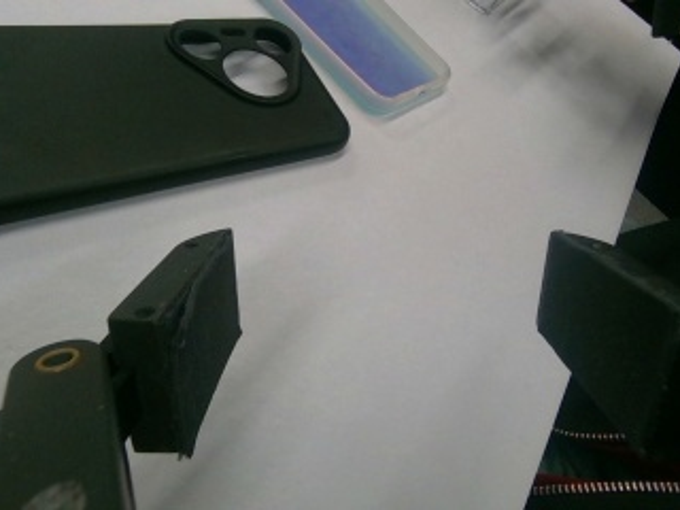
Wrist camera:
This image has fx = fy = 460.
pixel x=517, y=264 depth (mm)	224
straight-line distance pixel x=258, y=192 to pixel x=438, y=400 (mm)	106
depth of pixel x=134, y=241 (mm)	156
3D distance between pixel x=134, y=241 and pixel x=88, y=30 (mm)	90
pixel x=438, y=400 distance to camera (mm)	171
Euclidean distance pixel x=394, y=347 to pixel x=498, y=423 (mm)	50
